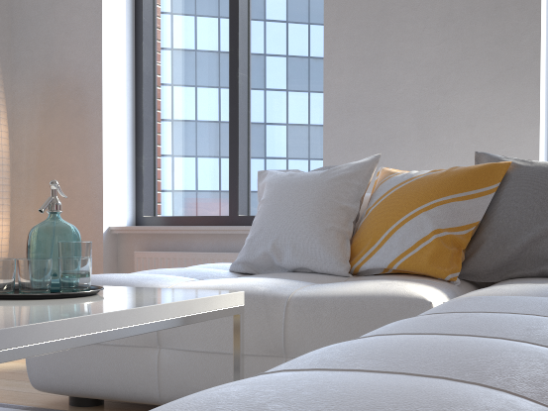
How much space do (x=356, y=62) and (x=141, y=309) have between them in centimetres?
288

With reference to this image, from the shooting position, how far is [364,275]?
304 cm

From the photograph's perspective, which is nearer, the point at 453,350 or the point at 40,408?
the point at 453,350

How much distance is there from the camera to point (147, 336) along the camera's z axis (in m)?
2.63

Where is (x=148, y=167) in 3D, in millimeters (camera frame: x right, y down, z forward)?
(-753, -225, 5230)

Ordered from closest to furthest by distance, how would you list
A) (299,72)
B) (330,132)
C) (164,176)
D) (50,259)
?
(50,259)
(330,132)
(299,72)
(164,176)

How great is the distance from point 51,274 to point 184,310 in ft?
1.01

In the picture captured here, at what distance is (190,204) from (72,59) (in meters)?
1.07

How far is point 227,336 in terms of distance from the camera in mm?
2515

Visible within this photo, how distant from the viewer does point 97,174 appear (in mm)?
4898

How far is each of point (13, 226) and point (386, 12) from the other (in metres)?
2.47

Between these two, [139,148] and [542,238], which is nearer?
[542,238]

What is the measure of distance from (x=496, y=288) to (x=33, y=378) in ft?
4.86

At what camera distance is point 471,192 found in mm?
2963

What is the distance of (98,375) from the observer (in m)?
2.69

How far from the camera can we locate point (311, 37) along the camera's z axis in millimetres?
4918

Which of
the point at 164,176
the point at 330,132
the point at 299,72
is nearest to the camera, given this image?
the point at 330,132

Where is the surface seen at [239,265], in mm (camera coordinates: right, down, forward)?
(-129, 224, 3242)

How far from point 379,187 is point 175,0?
2.57 meters

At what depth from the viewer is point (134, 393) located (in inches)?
104

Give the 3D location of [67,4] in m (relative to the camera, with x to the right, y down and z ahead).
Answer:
(-1.18, -1.15, 5.00)

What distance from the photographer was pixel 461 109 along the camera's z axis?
13.5 ft

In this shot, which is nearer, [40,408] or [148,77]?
[40,408]
